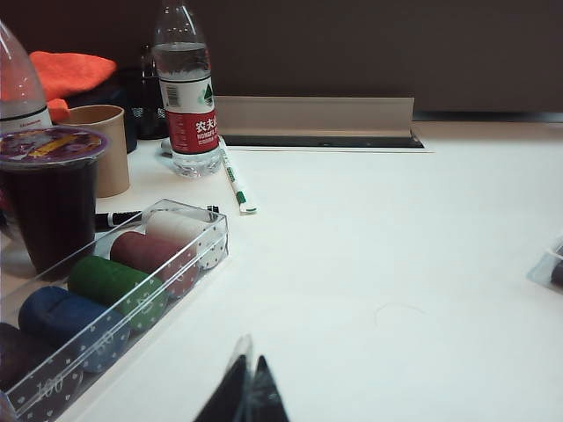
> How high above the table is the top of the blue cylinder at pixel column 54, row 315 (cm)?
Its top is 4.1cm up.
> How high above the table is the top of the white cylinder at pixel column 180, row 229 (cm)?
It reaches 4.1cm.
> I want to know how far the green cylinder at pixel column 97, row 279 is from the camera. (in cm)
Approximately 29.2cm.
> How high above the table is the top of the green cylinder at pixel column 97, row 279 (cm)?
Its top is 4.2cm up.
